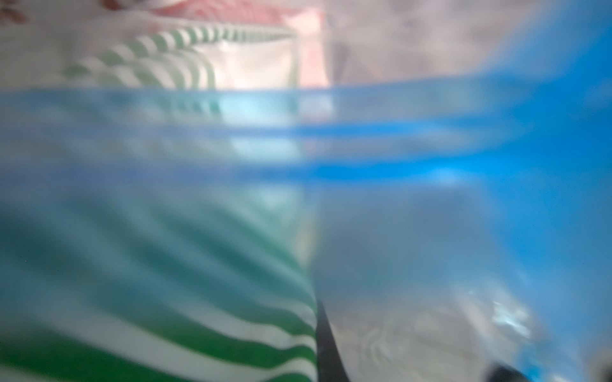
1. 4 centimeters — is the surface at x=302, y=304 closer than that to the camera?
No
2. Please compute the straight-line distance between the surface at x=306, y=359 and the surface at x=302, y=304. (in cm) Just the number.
3.5
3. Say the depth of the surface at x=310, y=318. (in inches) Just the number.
3.2
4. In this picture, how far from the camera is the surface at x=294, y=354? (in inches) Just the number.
2.6
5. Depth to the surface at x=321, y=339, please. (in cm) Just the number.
7.1
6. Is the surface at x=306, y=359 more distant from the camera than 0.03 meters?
Yes
